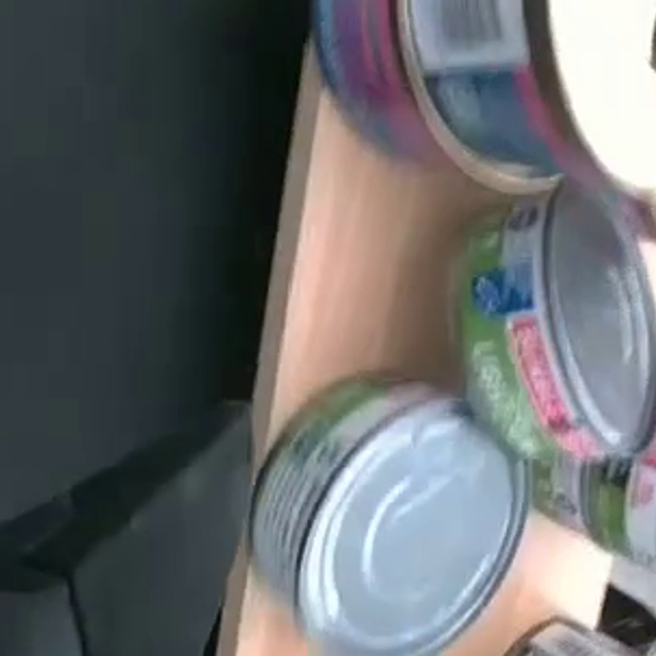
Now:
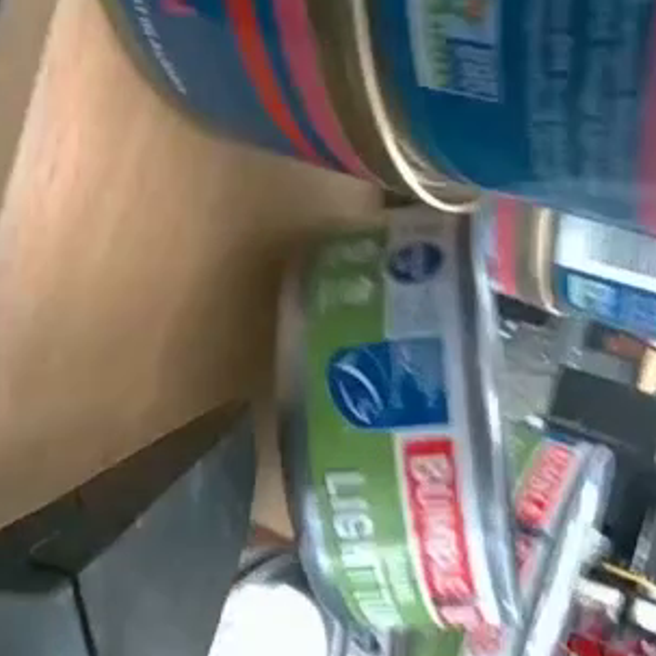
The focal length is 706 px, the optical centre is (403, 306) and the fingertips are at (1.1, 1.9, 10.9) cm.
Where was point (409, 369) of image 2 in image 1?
[513, 280]
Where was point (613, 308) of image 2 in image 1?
out of view
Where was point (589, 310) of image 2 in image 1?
out of view
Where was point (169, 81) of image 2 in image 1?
[379, 139]
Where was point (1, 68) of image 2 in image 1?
[299, 154]
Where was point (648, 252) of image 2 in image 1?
out of view
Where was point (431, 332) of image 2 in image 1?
[526, 257]
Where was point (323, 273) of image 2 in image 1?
[472, 234]
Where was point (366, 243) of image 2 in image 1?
[499, 213]
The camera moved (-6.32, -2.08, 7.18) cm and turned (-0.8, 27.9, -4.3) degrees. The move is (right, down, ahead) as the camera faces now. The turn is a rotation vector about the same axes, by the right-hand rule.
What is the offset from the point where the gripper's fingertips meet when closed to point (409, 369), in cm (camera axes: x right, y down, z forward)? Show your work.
Match in image 1: (513, 280)
Lens distortion: small
Corrected for the turn = (513, 280) rotated by (0.8, -27.9, 4.3) degrees = (162, 264)
Parallax in x = 162 - 409 = -247 px
Pixels from centre = 162 - 403 = -241 px
Depth = (focal length * move right - pixels from centre * move ahead) / parallax = (706 * (-6.32) - (-241) * 7.18) / (-247) = (-4461.92 - (-1730.38)) / (-247) = -2731.54 / (-247) = 11.1 cm
Right of the camera = (x - centre x) * depth / focal length = (409 - 403) * 11.1 / 706 = 0.1 cm
Down from the camera = (y - centre y) * depth / focal length = (369 - 306) * 11.1 / 706 = 1.0 cm
Offset = (right, down, depth) - fingertips = (0.1, 1.0, 11.1) - (1.1, 1.9, 10.9) = (-1.0, -0.9, 0.2) cm
Between the fingers? yes
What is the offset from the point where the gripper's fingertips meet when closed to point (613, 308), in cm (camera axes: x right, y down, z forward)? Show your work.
Match in image 1: out of view, so can't triangulate
Depth by eye ~ 16.7 cm
Right of the camera = (x - centre x) * depth / focal length = (613 - 403) * 16.7 / 706 = 5.0 cm
Down from the camera = (y - centre y) * depth / focal length = (308 - 306) * 16.7 / 706 = 0.0 cm
Offset = (right, down, depth) - fingertips = (5.0, 0.0, 16.7) - (1.1, 1.9, 10.9) = (3.9, -1.9, 5.8) cm
Between the fingers? no
